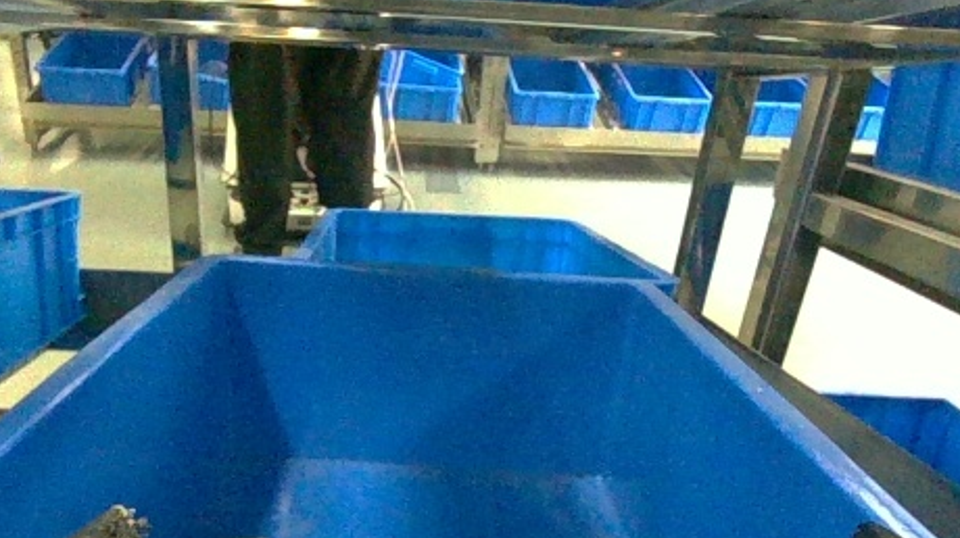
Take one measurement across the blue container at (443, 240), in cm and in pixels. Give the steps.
True size ≈ 36.5 cm
Opposite edges: (314, 229), (642, 259)
Apparent size = sqrt((642 - 314)^2 + (259 - 229)^2) = 329 px
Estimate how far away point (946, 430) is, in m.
1.300
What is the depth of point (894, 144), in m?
1.035
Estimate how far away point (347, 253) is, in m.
1.047
